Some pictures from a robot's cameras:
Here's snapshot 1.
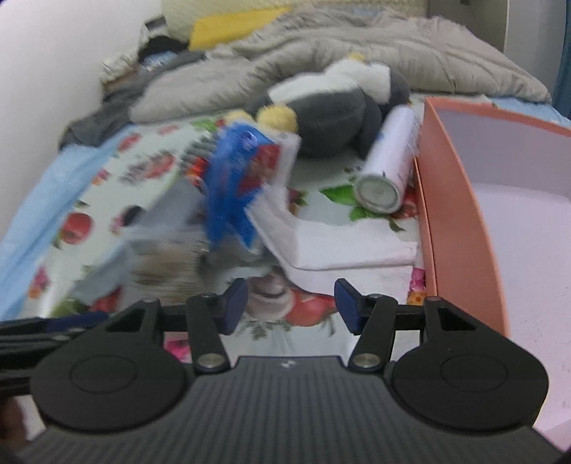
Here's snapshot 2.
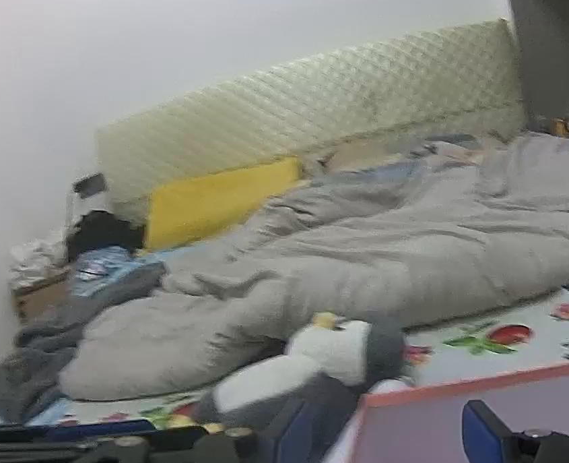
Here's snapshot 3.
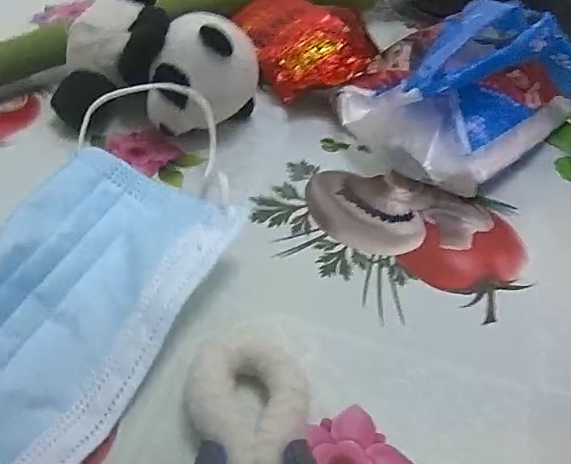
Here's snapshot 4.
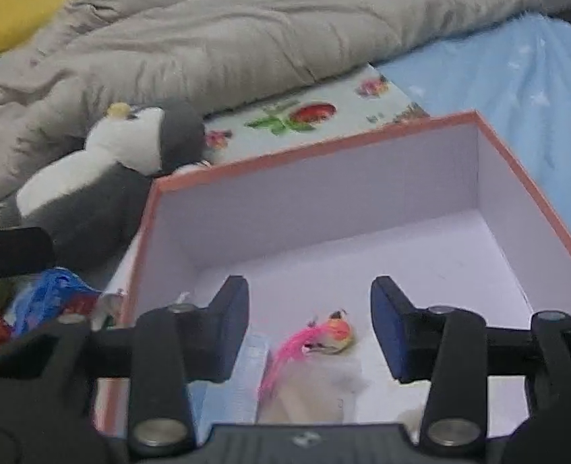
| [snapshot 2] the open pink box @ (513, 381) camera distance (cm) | 40 |
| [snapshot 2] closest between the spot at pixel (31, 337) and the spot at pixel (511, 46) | spot at pixel (31, 337) |
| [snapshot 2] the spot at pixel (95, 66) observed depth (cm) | 210 |
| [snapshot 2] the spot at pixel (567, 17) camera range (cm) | 179 |
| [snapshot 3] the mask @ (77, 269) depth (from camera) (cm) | 21 |
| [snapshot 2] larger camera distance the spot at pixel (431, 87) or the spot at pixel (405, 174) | spot at pixel (431, 87) |
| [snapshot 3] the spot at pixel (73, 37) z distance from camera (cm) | 29 |
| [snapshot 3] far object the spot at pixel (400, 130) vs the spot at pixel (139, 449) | spot at pixel (400, 130) |
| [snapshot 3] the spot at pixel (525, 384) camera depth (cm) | 21 |
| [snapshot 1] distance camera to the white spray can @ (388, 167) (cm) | 27 |
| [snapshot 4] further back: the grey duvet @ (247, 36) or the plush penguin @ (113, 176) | grey duvet |
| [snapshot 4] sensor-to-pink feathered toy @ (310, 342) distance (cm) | 39 |
